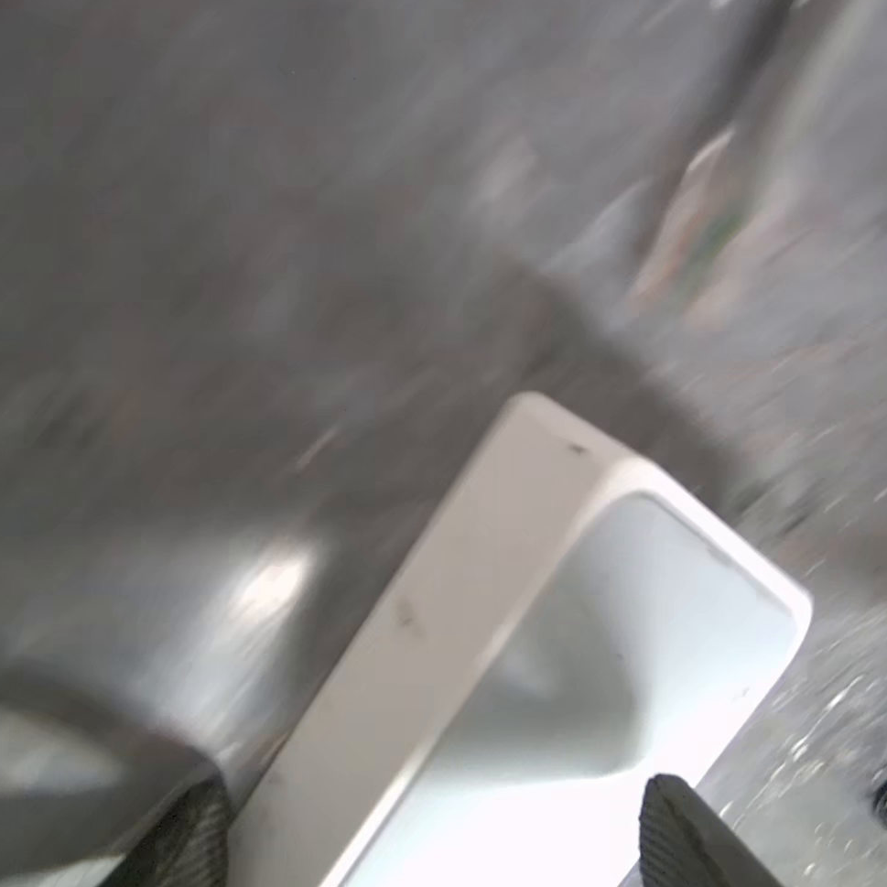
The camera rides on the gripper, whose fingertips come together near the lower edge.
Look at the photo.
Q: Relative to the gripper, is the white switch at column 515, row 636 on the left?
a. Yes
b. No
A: b.
